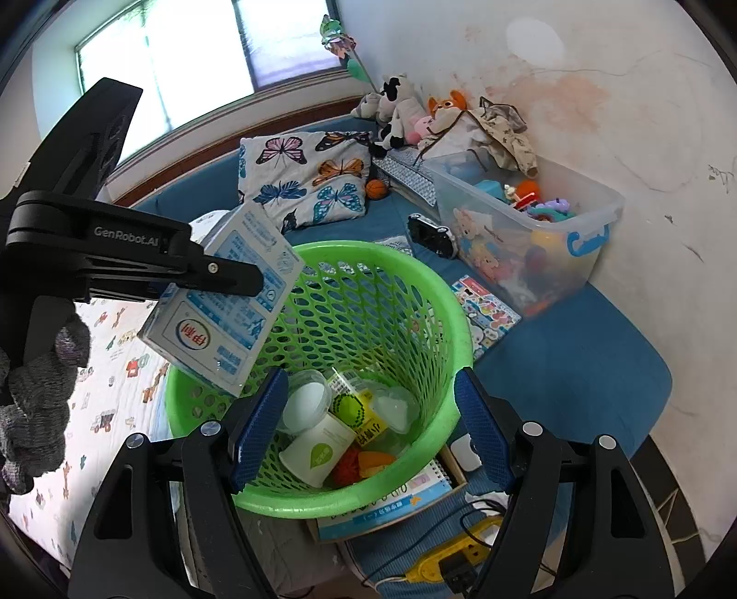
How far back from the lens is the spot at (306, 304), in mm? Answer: The depth is 352 millimetres.
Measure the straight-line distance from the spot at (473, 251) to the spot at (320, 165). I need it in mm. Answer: About 773 millimetres, straight-line.
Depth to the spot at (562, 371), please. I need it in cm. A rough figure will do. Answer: Somewhere near 44 centimetres.
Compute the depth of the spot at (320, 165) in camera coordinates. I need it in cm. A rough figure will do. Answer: Around 109 centimetres.
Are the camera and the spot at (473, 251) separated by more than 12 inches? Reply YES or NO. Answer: YES
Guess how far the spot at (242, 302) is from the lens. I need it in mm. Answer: 151 millimetres.
